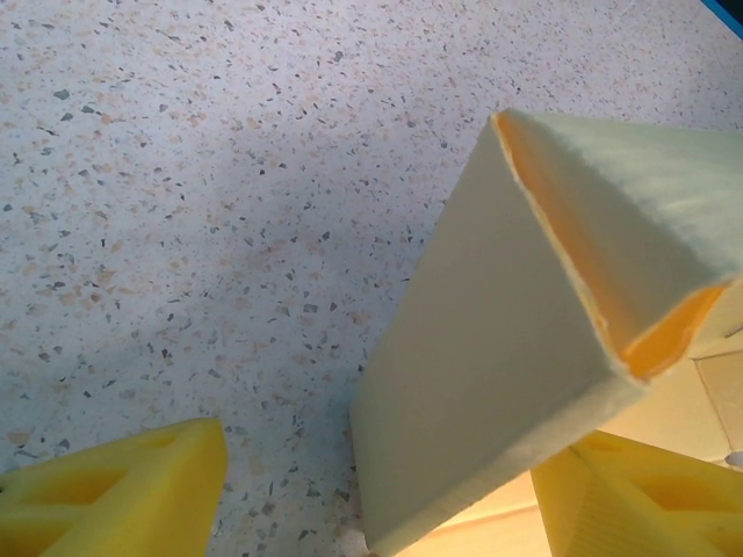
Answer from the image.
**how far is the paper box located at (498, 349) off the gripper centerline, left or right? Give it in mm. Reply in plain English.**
Approximately 17 mm to the right.

